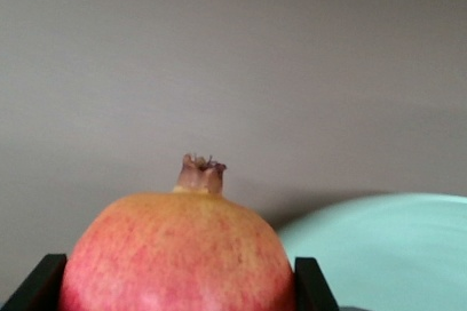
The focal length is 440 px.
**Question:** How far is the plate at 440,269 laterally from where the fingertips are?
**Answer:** Right: 12.4cm.

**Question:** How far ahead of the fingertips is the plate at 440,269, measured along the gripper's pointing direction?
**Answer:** 5.2cm.

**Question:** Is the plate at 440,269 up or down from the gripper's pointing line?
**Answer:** Down.

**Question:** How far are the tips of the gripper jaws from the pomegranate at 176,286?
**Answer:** 5.4cm.

